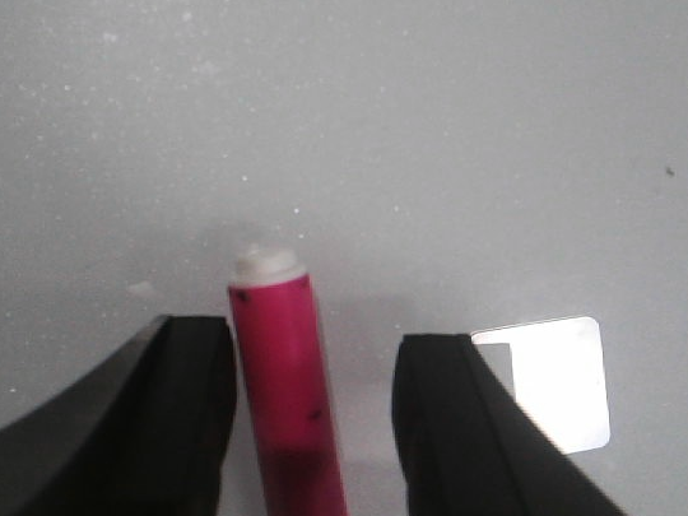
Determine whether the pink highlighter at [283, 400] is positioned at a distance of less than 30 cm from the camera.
Yes.
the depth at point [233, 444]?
13 cm.
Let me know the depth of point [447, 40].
12 cm.
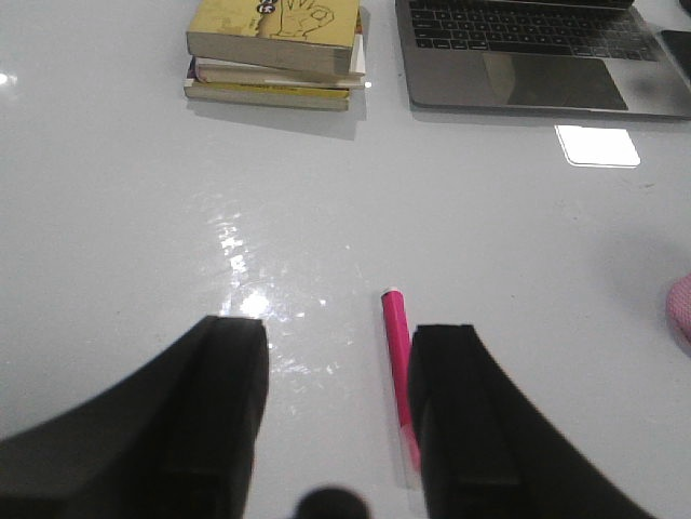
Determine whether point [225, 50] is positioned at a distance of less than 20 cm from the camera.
No.
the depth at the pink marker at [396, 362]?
35 cm.
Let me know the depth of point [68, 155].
44 cm.
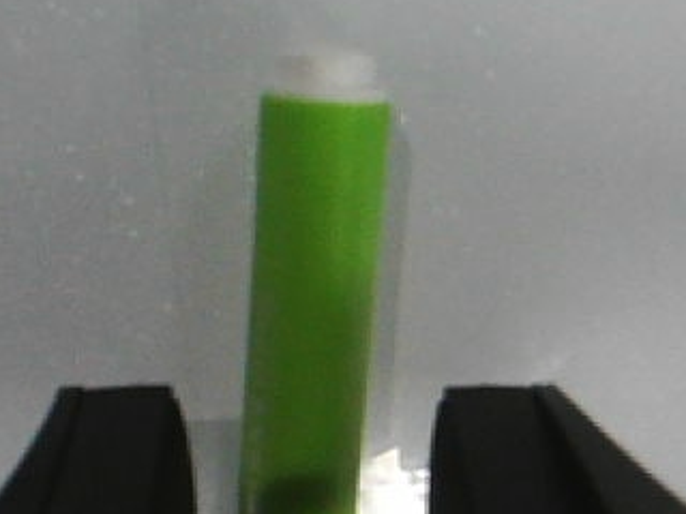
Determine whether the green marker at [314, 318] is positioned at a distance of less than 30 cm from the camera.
Yes.
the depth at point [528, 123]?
14 cm.
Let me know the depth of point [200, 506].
15 cm.
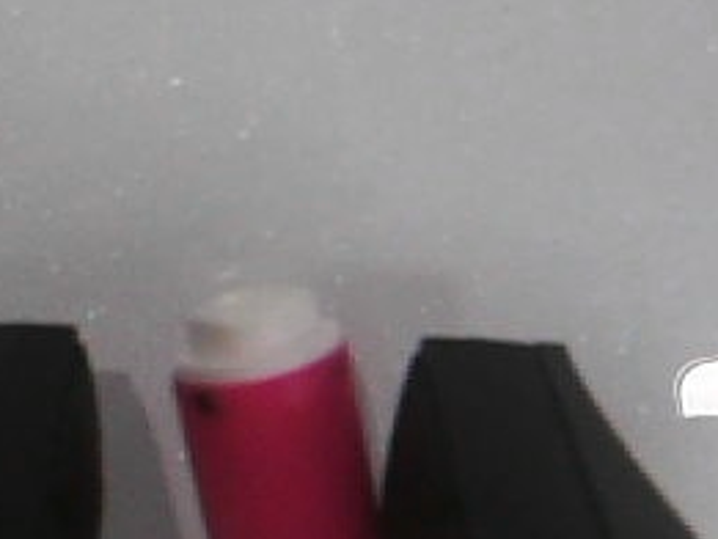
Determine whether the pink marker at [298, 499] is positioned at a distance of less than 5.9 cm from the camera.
No.
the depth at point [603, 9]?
13 cm.
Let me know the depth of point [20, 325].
11 cm.
